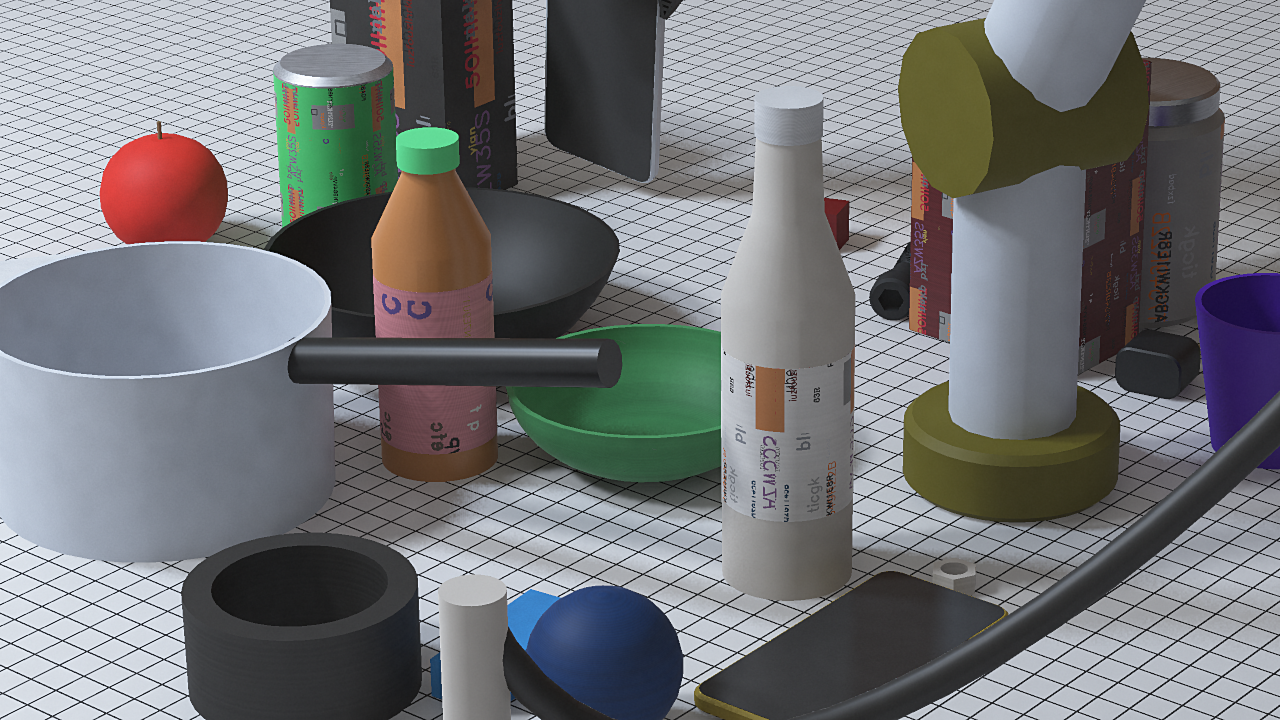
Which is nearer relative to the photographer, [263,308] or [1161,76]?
[263,308]

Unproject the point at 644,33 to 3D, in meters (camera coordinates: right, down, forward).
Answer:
(0.003, -0.185, 1.954)

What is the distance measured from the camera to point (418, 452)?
1677 mm

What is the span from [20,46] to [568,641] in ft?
3.39

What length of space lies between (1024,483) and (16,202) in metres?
0.71

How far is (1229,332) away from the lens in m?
1.65

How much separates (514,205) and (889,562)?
0.39m

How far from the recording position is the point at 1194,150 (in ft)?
5.92

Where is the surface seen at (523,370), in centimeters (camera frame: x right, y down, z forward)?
(-5.2, 0.5, 153.5)

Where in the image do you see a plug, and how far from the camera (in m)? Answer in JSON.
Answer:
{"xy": [1157, 364], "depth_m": 1.754}

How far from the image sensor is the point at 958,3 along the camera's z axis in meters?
2.37

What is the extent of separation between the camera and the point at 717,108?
2179 millimetres

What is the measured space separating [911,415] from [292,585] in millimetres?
327

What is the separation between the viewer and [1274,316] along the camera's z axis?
5.625 feet

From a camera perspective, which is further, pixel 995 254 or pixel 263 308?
pixel 263 308

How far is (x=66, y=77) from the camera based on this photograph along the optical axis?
7.387ft

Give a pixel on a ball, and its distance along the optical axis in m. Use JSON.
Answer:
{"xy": [610, 652], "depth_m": 1.407}

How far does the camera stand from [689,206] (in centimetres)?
202.1

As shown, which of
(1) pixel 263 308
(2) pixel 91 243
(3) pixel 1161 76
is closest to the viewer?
(1) pixel 263 308
